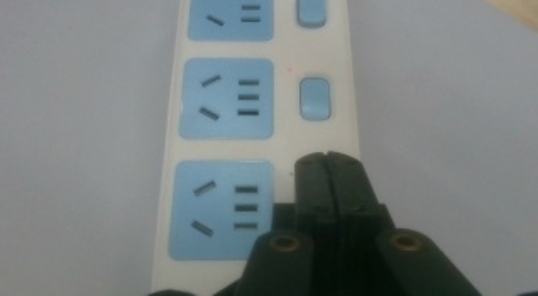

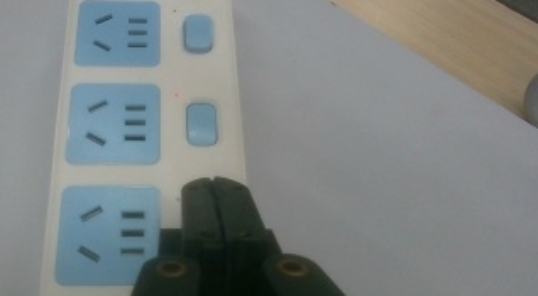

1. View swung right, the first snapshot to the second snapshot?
Yes
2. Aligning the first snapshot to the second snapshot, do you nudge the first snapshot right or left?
Left
